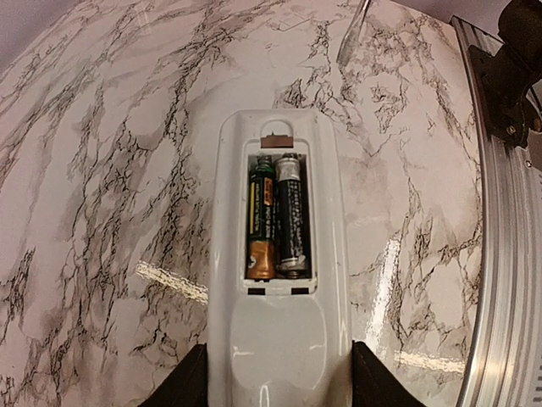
What's the depth of the remote control at column 279, row 338 in this frame?
(A) 16.4 centimeters
(B) 8.0 centimeters
B
How far off is the point at column 162, row 303 from whoever took this picture?
(A) 37.9 centimeters
(B) 18.6 centimeters
(C) 77.5 centimeters
B
Is the point at column 423, row 71 nearer the camera than the point at column 171, row 225, or is it the reverse?
(A) the point at column 423, row 71
(B) the point at column 171, row 225
B
What distance separates the marble table at column 102, row 170 from the camera?
(A) 22.5 centimeters
(B) 32.8 centimeters
(C) 15.4 centimeters
A
Depth to the point at column 508, row 198, please.
(A) 34.5 centimeters
(B) 23.6 centimeters
B
Estimate depth: the point at column 271, row 258.
(A) 26.4 centimeters
(B) 13.1 centimeters
(C) 9.2 centimeters
(D) 18.6 centimeters
C
